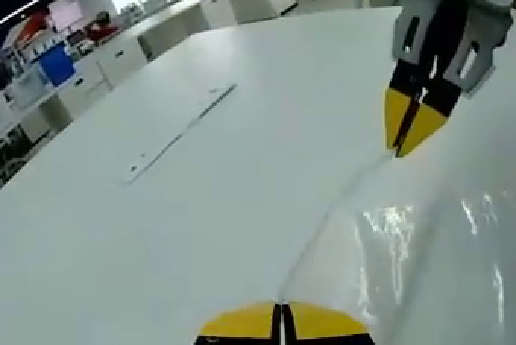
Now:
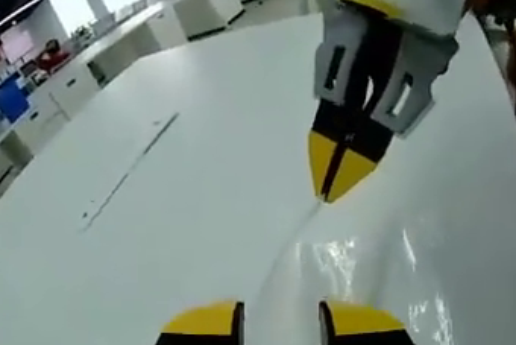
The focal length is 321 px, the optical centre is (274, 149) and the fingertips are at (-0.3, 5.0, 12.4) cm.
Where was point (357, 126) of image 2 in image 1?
[429, 86]
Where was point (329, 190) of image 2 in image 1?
[402, 143]
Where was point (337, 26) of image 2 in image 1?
out of view
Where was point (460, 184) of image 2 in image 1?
[512, 168]
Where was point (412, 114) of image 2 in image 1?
[476, 77]
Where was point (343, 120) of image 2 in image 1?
[418, 79]
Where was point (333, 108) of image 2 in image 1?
[409, 68]
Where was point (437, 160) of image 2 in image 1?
[491, 144]
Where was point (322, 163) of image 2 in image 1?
[396, 117]
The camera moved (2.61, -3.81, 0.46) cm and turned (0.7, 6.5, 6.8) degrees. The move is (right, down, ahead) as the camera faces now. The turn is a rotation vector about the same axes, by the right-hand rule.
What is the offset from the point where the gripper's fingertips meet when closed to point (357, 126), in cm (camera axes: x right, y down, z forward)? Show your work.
Match in image 1: (429, 86)
Lens distortion: too large to triangulate
Depth by eye ≈ 19.5 cm
Right of the camera ≈ 5.2 cm
Down from the camera ≈ -1.4 cm
From the fingertips = (right, down, depth) - fingertips = (5.2, -1.4, 19.5) - (-0.3, 5.0, 12.4) = (5.5, -6.4, 7.1) cm
Between the fingers? no
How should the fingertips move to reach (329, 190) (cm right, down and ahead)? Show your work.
Match in image 1: (402, 143)
Lens distortion: small
With the camera's turn undone = (402, 143) rotated by (-0.7, -6.5, -6.8) degrees = (360, 135)
Parallax in y = 135 - 190 = -55 px
Pixels from centre = 135 - 149 = -14 px
Depth = (focal length * move down - pixels from centre * move ahead) / parallax = (321 * (-3.81) - (-14) * 0.46) / (-55) = (-1223.01 - (-6.44)) / (-55) = -1216.57 / (-55) = 22.1 cm
Right of the camera = (x - centre x) * depth / focal length = (329 - 274) * 22.1 / 321 = 3.8 cm
Down from the camera = (y - centre y) * depth / focal length = (190 - 149) * 22.1 / 321 = 2.8 cm
From the fingertips = (right, down, depth) - fingertips = (3.8, 2.8, 22.1) - (-0.3, 5.0, 12.4) = (4.1, -2.2, 9.7) cm
Between the fingers? no
